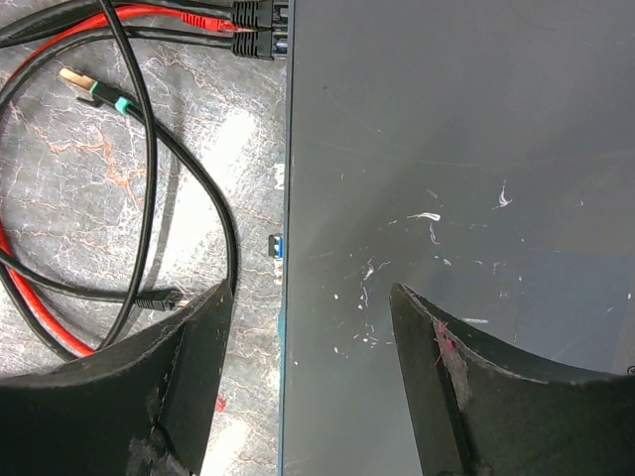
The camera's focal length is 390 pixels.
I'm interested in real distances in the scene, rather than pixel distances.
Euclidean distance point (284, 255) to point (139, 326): 139mm.
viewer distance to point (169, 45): 234mm.
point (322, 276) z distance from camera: 208mm.
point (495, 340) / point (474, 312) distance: 120mm.
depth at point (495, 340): 92mm.
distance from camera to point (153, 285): 268mm.
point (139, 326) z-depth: 276mm.
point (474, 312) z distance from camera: 204mm.
